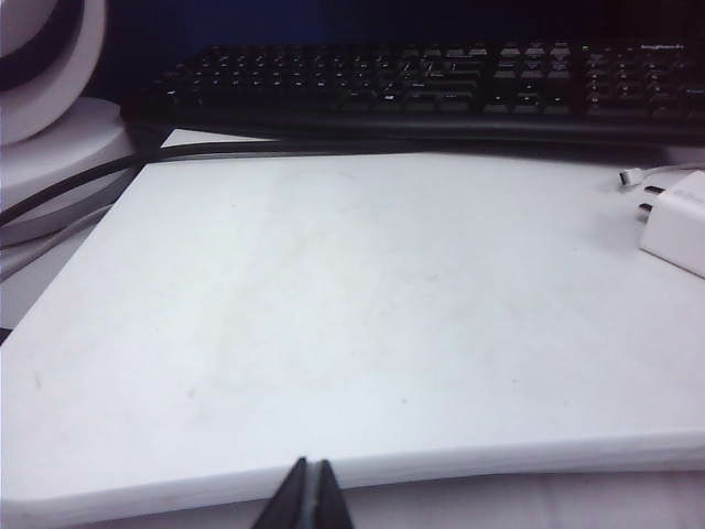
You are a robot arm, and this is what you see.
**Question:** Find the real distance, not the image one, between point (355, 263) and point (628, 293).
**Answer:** Looks like 127 mm.

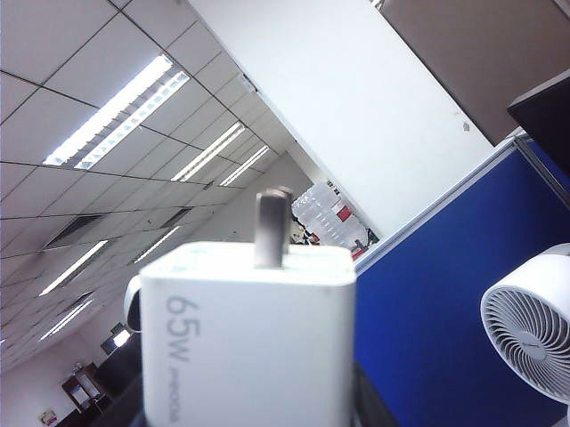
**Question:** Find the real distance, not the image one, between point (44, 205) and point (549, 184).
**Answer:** Looks like 2927 mm.

